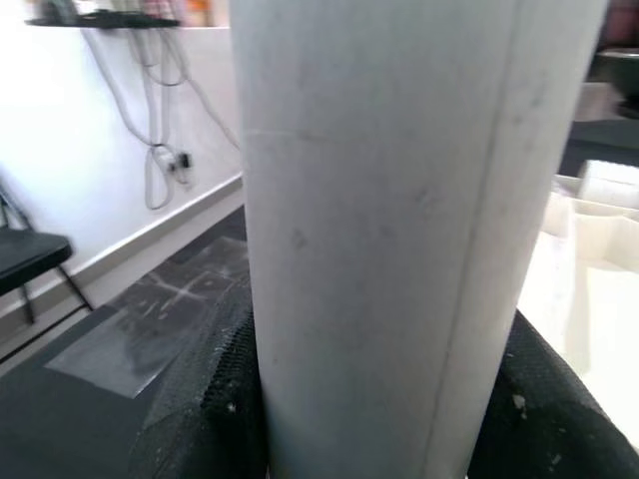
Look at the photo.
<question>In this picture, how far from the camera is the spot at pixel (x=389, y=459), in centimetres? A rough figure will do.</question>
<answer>6</answer>
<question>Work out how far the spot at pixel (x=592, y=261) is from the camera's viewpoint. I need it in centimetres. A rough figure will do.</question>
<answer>27</answer>
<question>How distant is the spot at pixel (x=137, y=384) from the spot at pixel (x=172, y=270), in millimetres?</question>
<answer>95</answer>
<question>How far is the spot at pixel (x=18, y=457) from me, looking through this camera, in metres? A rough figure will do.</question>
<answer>0.16</answer>
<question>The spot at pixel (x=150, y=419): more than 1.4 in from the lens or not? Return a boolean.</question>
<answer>true</answer>
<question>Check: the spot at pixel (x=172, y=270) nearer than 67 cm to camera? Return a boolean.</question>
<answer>true</answer>
